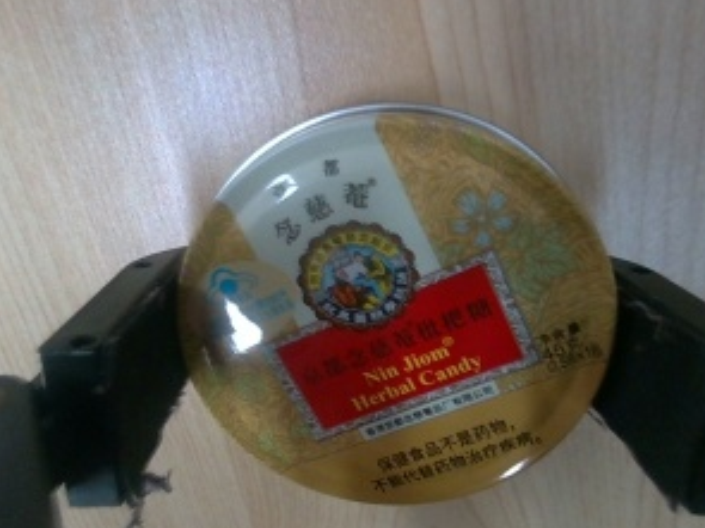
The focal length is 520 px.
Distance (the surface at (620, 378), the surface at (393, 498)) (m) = 0.04
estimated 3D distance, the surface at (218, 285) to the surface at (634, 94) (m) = 0.08
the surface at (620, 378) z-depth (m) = 0.08
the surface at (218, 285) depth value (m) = 0.08
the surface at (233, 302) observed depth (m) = 0.08
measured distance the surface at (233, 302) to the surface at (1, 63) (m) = 0.07
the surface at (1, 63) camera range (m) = 0.09
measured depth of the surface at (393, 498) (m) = 0.09
